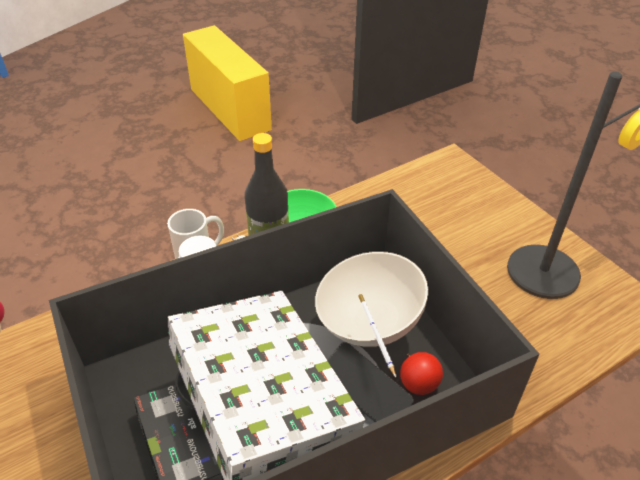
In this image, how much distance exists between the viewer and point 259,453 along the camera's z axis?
0.776m

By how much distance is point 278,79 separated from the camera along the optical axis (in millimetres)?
2985

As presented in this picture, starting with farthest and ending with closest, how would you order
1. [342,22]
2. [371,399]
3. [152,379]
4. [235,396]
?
1. [342,22]
2. [152,379]
3. [371,399]
4. [235,396]

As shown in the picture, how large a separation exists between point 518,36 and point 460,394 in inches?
114.14

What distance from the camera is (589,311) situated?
3.794ft

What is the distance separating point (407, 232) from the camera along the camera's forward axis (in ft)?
3.672

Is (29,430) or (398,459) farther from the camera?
(29,430)

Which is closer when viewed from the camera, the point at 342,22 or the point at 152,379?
the point at 152,379

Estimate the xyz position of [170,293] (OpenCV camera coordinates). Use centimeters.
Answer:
(-24.7, 8.8, 104.3)

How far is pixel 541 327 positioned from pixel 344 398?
0.455m

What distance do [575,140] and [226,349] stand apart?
2.188 meters

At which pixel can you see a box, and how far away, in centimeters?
(259, 384), 86.4 centimeters

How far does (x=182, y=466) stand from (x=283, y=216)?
0.443 metres

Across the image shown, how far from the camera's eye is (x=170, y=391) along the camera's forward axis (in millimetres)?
983

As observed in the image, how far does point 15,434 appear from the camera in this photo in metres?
0.975

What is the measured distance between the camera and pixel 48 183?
2423 millimetres

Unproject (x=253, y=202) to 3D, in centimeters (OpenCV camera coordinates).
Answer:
(-11.4, -6.4, 107.9)

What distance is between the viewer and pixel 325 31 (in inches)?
131.45
